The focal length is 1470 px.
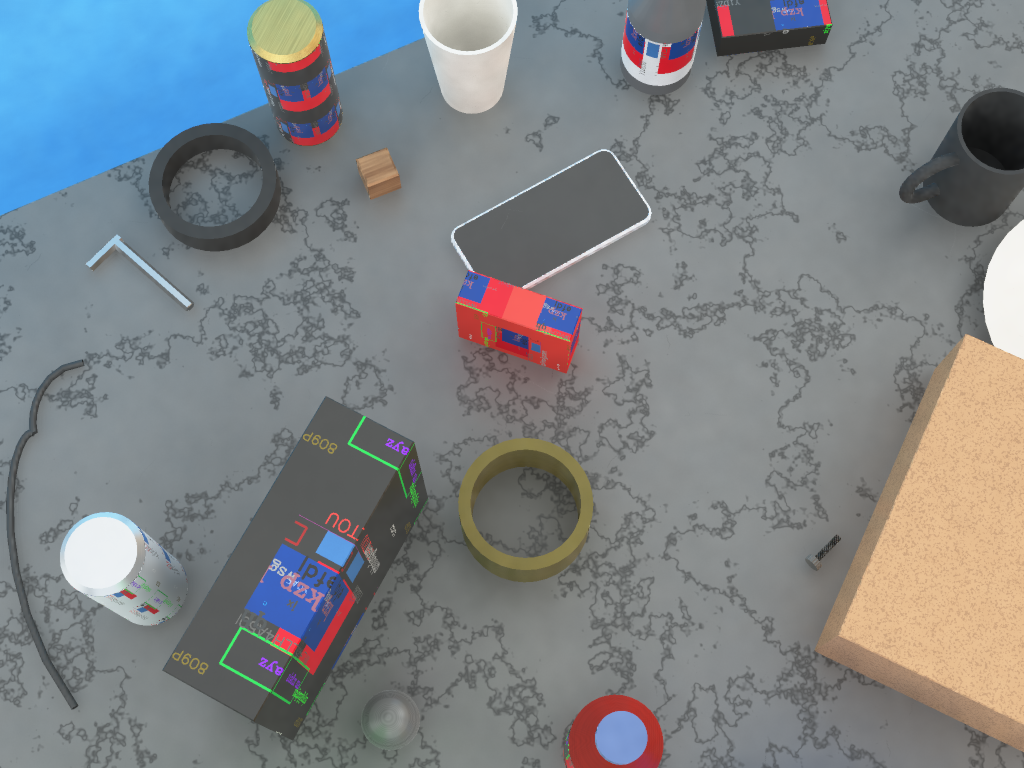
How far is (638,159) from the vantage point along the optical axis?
1137mm

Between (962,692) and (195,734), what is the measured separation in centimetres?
51.1

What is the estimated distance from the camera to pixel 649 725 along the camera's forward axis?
0.888 m

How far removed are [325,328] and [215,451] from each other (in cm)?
12.2

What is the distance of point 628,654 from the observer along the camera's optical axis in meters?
1.022

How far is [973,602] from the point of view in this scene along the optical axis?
0.952 meters

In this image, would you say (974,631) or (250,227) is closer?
(974,631)

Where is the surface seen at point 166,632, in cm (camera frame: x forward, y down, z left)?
(102.7, 17.4, 24.2)

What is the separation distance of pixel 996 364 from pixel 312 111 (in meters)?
0.522

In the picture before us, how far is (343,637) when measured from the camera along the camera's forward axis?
0.998 m

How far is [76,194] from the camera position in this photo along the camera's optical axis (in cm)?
112.8

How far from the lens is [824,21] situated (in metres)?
1.140

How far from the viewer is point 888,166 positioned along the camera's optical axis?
3.722 ft

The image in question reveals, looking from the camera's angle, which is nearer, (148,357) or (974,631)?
(974,631)

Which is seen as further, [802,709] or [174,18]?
[174,18]

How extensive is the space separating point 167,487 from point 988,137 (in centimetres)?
66.7

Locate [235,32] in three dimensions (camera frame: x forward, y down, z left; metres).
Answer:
(1.315, -0.315, 0.248)

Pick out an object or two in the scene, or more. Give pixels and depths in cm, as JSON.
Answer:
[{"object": "mug", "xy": [966, 177], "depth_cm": 105.7}]
